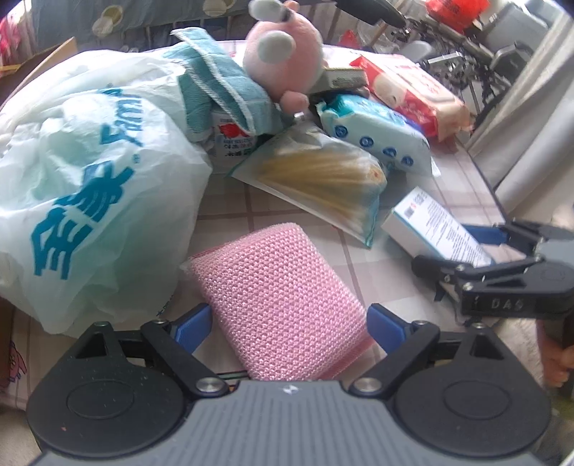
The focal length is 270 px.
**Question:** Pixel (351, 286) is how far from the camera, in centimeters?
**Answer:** 19.9 cm.

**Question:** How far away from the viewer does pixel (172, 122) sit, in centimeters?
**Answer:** 13.1 cm.

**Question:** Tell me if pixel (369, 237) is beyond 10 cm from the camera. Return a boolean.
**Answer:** True

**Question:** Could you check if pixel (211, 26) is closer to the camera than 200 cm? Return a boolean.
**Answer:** True

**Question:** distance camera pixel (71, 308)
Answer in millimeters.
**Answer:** 101 mm.

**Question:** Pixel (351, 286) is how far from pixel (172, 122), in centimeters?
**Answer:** 16.5 cm.

